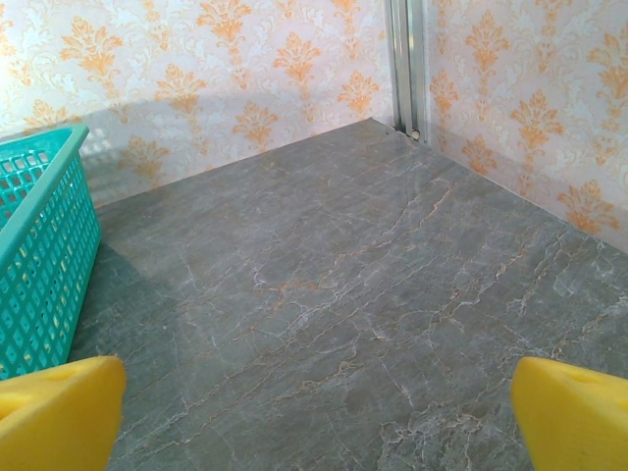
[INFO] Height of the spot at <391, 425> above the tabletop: 0 mm
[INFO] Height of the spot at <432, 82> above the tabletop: 38 mm
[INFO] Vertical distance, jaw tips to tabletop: 104 mm
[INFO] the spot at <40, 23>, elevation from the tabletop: 188 mm
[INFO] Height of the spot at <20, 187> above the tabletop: 66 mm
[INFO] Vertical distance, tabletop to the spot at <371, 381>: 0 mm
